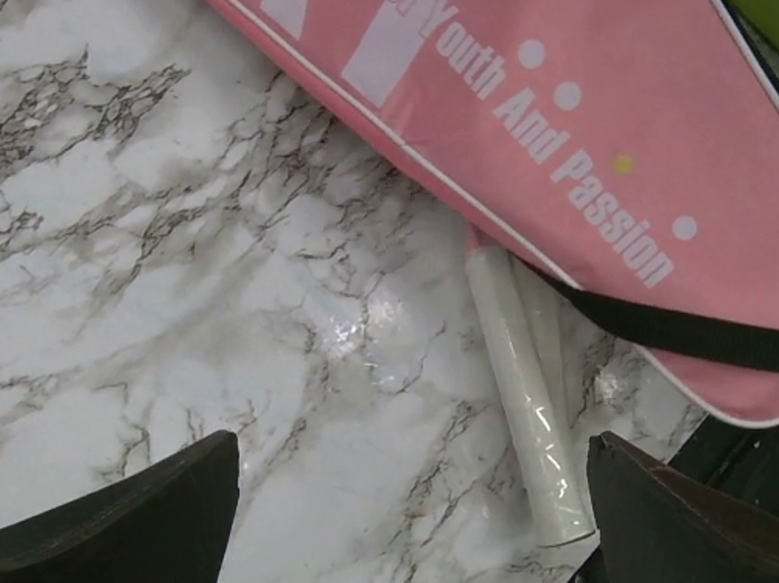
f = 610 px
### Suppose the white tube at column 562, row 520 and a cup placed at the exact middle of the image trade positions. Which way does the cup travel, right or left?
right

### If only the right half of the picture were kept, would the part of the pink bag at column 607, row 128 be cropped out?
no

